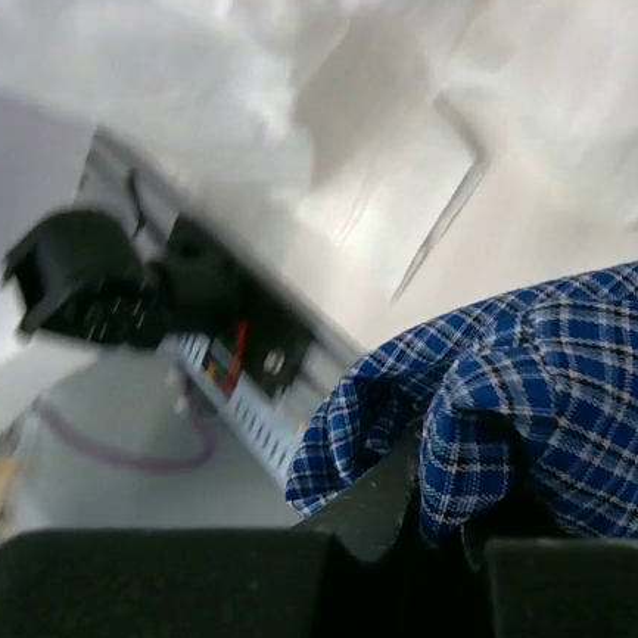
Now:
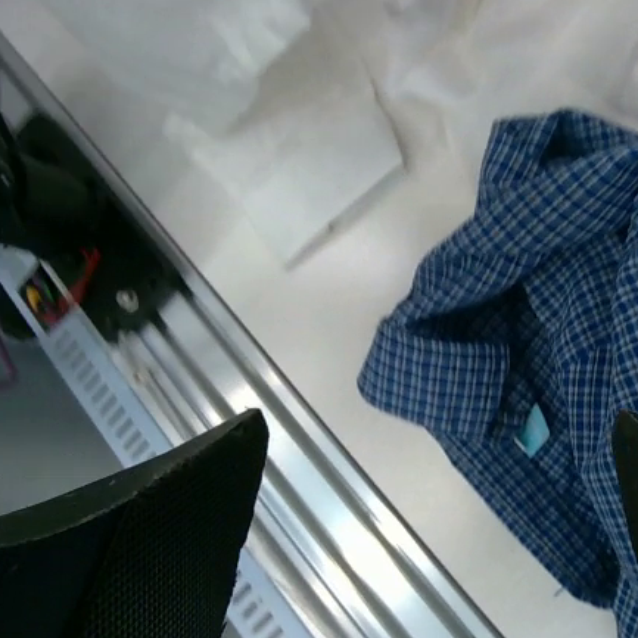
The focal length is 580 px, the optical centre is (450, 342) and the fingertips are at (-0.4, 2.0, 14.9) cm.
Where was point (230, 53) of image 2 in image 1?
[266, 117]
